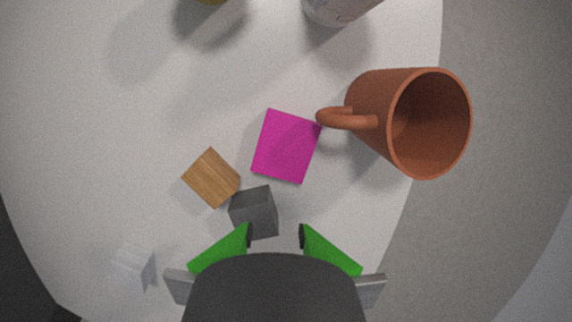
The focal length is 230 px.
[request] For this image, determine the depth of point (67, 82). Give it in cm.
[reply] Point (67, 82) sits about 18 cm away.
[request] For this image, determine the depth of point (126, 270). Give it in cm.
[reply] Point (126, 270) sits about 22 cm away.
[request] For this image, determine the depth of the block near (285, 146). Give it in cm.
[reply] The block near (285, 146) sits about 20 cm away.
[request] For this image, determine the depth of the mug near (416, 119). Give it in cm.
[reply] The mug near (416, 119) sits about 20 cm away.
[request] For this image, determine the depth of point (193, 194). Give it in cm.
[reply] Point (193, 194) sits about 24 cm away.
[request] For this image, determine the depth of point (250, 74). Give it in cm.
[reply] Point (250, 74) sits about 20 cm away.
